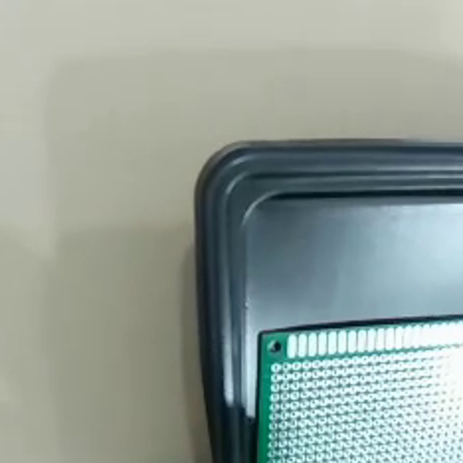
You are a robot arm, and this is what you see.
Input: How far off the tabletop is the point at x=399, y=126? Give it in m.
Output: 0.000
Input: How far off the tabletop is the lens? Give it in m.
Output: 0.150
